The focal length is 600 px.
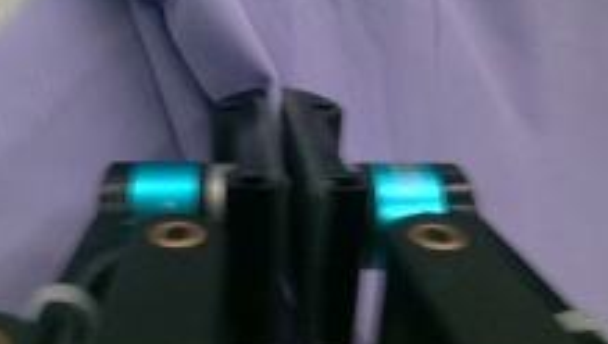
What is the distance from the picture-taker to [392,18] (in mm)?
145

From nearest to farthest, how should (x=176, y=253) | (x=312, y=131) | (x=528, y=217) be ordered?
(x=176, y=253) → (x=312, y=131) → (x=528, y=217)

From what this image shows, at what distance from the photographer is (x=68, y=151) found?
0.097 meters

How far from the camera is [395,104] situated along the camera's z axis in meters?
0.136

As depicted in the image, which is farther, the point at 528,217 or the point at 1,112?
the point at 528,217

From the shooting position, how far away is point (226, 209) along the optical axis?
3.06 inches

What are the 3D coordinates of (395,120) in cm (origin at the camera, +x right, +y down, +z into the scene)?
(1.9, -1.1, 13.5)

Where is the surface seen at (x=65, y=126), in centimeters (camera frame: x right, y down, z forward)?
(-4.1, -0.8, 9.9)

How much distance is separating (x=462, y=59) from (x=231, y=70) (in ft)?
0.221

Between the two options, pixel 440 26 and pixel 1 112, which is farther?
pixel 440 26

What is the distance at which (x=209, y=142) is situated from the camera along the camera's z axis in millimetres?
108

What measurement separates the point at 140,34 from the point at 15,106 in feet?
0.100

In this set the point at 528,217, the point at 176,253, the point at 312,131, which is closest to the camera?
the point at 176,253

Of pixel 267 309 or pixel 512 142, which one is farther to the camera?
pixel 512 142

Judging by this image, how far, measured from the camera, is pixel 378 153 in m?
0.129

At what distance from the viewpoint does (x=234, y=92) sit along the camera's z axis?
10.6 cm

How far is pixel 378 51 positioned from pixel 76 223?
8.0 cm

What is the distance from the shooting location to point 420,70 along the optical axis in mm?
142

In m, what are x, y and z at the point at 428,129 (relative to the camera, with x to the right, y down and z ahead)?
(0.027, -0.010, 0.137)

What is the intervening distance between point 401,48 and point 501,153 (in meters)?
0.033

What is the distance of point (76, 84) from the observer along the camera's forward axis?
104 millimetres

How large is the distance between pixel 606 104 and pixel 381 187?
118mm

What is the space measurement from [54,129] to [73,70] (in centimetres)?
1.3
